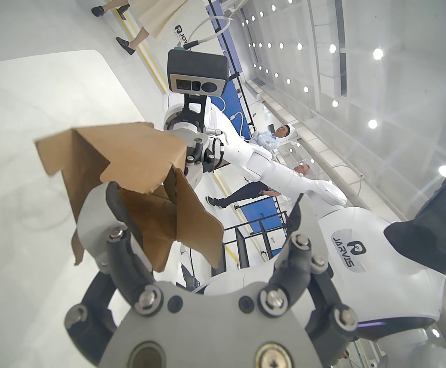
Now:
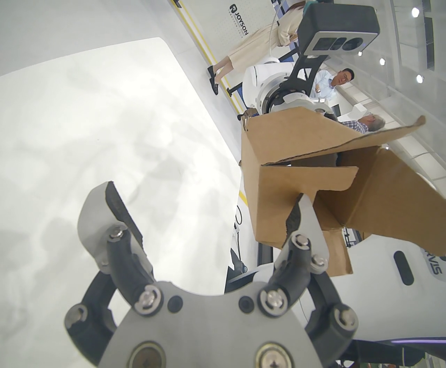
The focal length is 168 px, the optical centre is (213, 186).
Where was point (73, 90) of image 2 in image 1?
out of view
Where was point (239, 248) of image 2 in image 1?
[193, 264]
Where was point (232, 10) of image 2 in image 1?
[178, 31]
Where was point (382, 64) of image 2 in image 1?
[305, 91]
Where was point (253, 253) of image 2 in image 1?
[207, 267]
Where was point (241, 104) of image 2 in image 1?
hidden
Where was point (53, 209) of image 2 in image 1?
out of view
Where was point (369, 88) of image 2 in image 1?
[296, 111]
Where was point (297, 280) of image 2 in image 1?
on the gripper
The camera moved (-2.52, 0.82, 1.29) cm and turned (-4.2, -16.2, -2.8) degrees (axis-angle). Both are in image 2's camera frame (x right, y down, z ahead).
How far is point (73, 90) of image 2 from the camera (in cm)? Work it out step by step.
Match in image 1: out of view, so can't triangulate
Depth by eye ~ 25.4 cm
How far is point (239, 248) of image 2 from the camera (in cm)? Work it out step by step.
Match in image 1: (193, 264)
Lens distortion: small
Corrected for the turn = (193, 264) rotated by (4.2, 16.2, 2.8) degrees = (237, 250)
Shift in x = 237 - 239 = -2 px, too small to triangulate
Depth by eye ~ 178.0 cm
